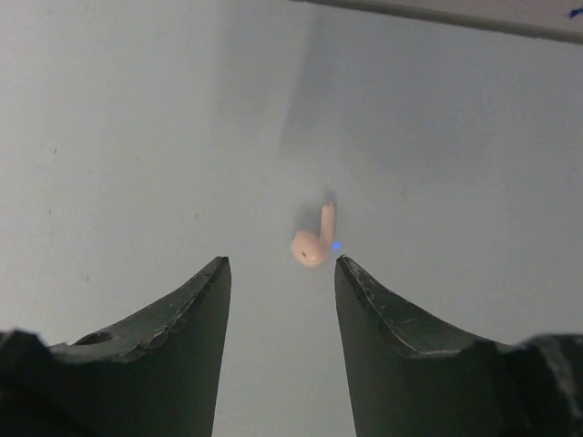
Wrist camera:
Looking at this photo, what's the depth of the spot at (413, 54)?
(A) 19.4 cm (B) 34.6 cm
A
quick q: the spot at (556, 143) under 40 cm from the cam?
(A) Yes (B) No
A
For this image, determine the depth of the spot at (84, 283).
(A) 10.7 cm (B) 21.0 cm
B
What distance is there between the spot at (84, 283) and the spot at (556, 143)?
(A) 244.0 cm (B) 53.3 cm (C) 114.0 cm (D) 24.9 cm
D
